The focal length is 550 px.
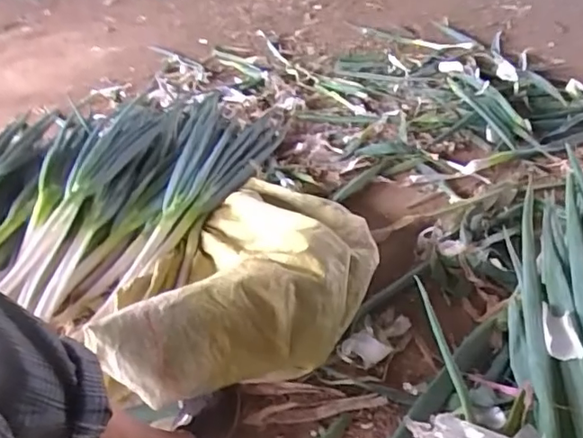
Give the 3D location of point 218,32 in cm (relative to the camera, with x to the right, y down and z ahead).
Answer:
(-34.0, -86.3, 257.1)

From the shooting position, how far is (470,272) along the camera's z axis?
106.7 centimetres

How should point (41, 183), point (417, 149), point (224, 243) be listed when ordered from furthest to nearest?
1. point (417, 149)
2. point (41, 183)
3. point (224, 243)

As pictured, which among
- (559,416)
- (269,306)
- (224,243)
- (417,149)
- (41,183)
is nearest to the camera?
(559,416)

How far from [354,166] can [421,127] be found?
0.271 metres

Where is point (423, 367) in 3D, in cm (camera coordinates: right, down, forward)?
(22.3, 25.0, 93.7)

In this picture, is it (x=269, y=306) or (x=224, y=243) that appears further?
(x=224, y=243)

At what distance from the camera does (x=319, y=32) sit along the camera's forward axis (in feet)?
8.338

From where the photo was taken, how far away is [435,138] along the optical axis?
156.9 cm

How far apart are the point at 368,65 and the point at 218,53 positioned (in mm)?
668

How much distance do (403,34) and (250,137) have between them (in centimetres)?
105.2

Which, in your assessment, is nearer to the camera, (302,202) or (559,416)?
(559,416)

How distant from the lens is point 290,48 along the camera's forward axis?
7.338 feet

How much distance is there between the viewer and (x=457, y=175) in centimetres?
142.5

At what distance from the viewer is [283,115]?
1.752 metres

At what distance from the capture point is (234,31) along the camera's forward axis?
8.087 ft

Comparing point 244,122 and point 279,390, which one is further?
point 244,122

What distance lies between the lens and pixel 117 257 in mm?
1184

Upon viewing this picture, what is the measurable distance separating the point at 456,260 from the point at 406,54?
50.93 inches

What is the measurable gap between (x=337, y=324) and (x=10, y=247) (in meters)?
0.714

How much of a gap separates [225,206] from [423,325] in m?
0.557

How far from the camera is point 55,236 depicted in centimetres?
117.3

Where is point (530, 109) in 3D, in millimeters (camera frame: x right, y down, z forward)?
(731, -334, 1694)
